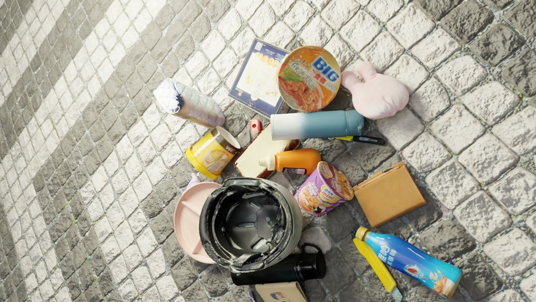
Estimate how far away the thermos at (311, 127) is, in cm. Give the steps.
Opposite edges: (271, 127), (364, 122)
Actual span across the view: about 22.1 cm
Apparent span = sqrt((364 - 271)^2 + (127 - 122)^2) = 93 px
Focal length: about 380 px
Distance = focal length * actual span / apparent span = 380 * 22.1 / 93 = 90.3 cm
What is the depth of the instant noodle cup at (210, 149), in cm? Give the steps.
Opposite edges: (231, 134), (196, 169)
Actual span across the view: about 14.0 cm
Apparent span = sqrt((231 - 196)^2 + (169 - 134)^2) = 49 px
Distance = focal length * actual span / apparent span = 380 * 14.0 / 49 = 108.6 cm
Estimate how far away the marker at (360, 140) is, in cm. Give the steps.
Opposite edges: (335, 137), (385, 143)
Actual span across the view: about 12.0 cm
Apparent span = sqrt((385 - 335)^2 + (143 - 137)^2) = 50 px
Distance = focal length * actual span / apparent span = 380 * 12.0 / 50 = 91.2 cm
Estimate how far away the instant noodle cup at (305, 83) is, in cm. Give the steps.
Opposite edges: (308, 45), (308, 112)
Actual span across the view: about 16.1 cm
Apparent span = 112 - 45 = 67 px
Distance = focal length * actual span / apparent span = 380 * 16.1 / 67 = 91.3 cm
